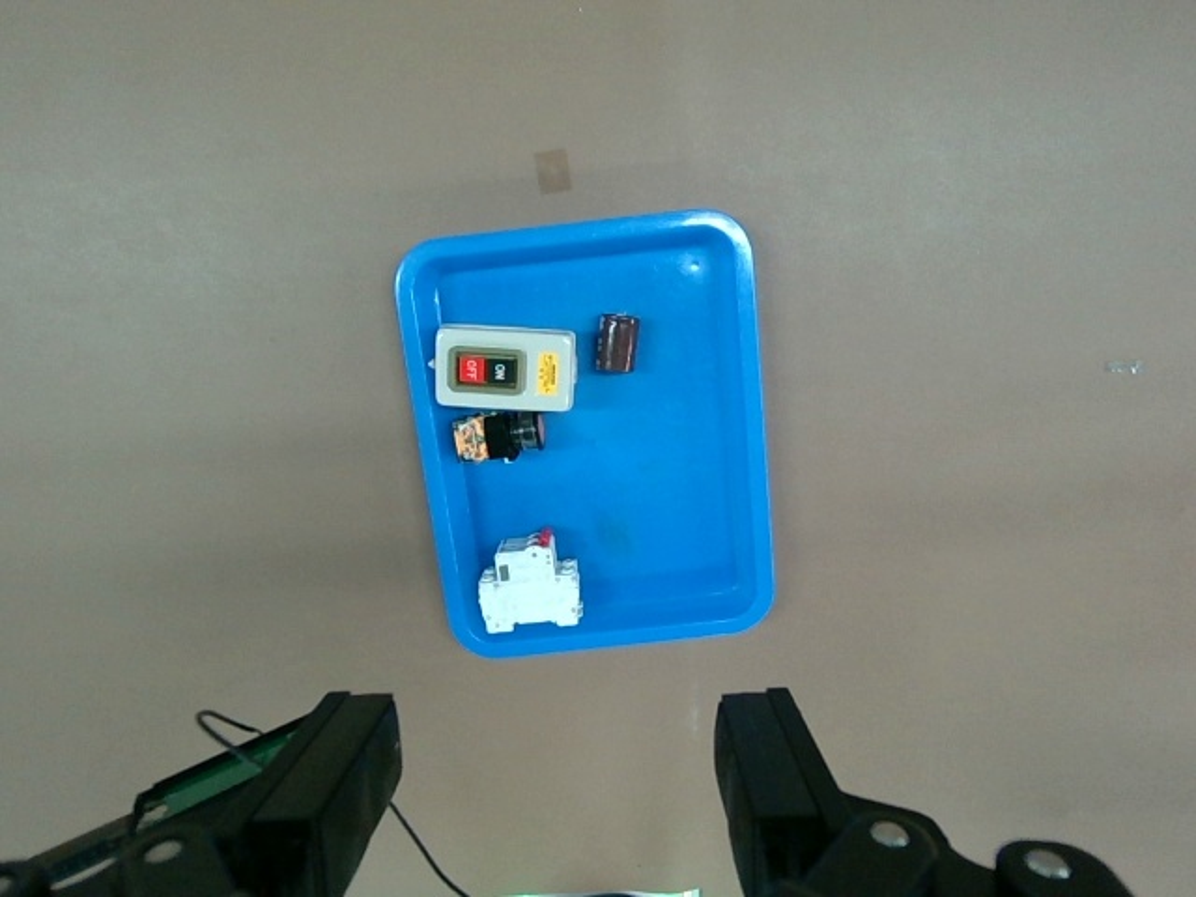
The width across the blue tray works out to 263 mm.
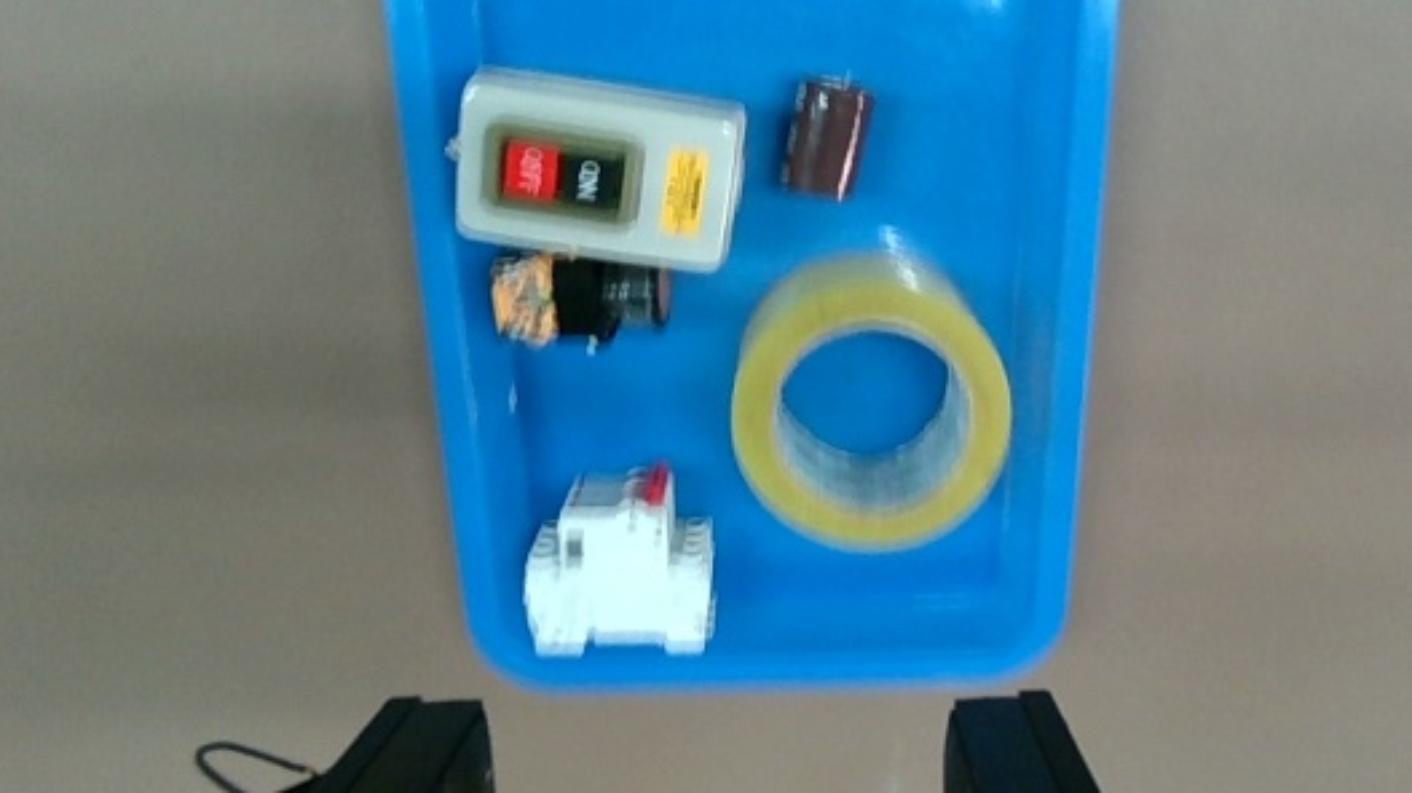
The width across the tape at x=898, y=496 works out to 107 mm.
